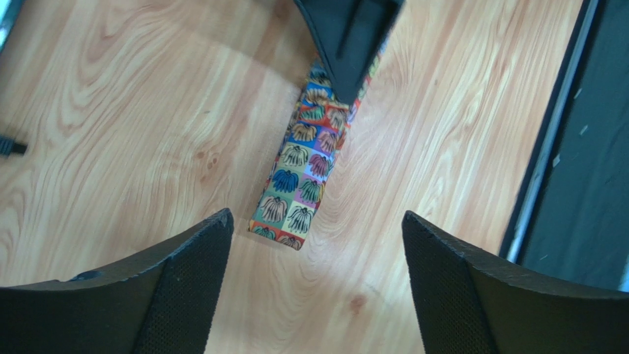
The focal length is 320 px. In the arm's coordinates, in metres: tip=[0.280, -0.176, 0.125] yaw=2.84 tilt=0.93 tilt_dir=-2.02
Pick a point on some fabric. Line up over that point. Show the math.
Fabric: at (322, 118)
Spot straight below the gripper: (294, 210)
Offset right in the picture ≈ 0.021 m
Offset up in the picture ≈ 0.070 m
Picture right, in the arm's axes = (cos(yaw), sin(yaw)) = (cos(2.84), sin(2.84)) = (-0.955, 0.297)
Picture up, in the arm's axes = (-sin(yaw), cos(yaw)) = (-0.297, -0.955)
Move = offset right × picture right + offset up × picture up = 0.021 × (-0.955, 0.297) + 0.070 × (-0.297, -0.955) = (-0.041, -0.061) m
New position = tip + move = (0.280, -0.176) + (-0.041, -0.061) = (0.239, -0.237) m
Length of the move = √((-0.041)² + (-0.061)²) = 0.073 m
Lined up before moving (within 0.02 m)? 0.073 ≥ 0.02, so no
